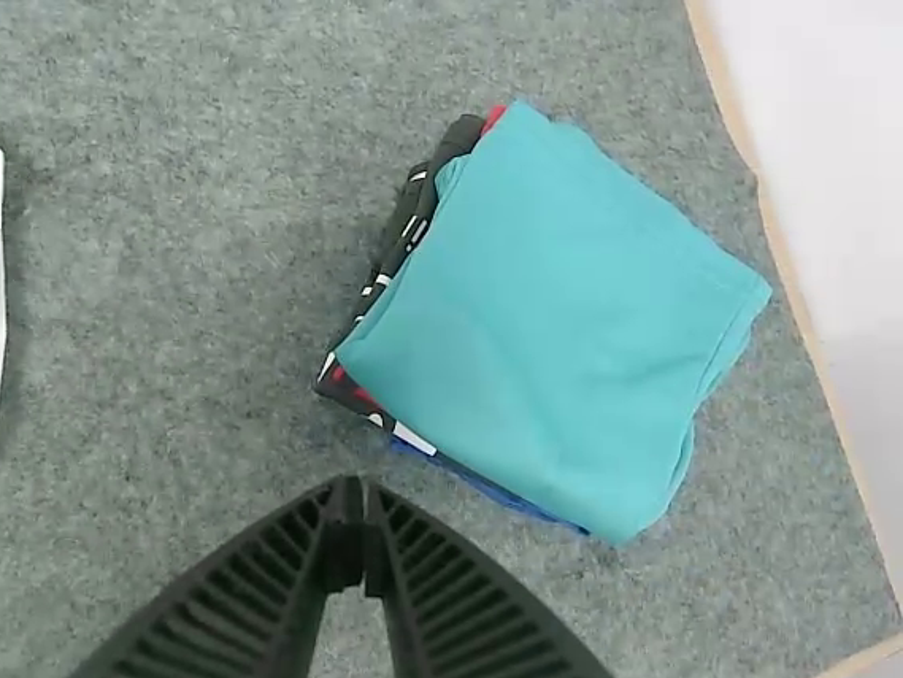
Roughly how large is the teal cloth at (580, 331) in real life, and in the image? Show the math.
Real size ≈ 13.9 cm
Edges: (424, 239), (701, 403)
Apparent size = √((701 - 424)² + (403 - 239)²) = 322 px
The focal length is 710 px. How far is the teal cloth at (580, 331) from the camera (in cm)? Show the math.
Distance from the camera = focal length × real size / apparent size = 710 × 13.9 / 322 = 30.6 cm
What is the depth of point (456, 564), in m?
0.11
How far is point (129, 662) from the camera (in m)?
0.08
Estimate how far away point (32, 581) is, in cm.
27.6
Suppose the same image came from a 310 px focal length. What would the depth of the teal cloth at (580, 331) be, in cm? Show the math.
Distance from the camera = focal length × real size / apparent size = 310 × 13.9 / 322 = 13.4 cm
